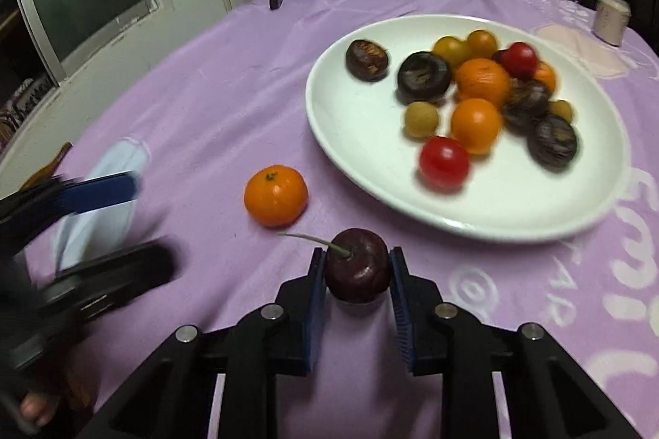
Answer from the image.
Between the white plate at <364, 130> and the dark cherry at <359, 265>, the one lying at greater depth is the white plate.
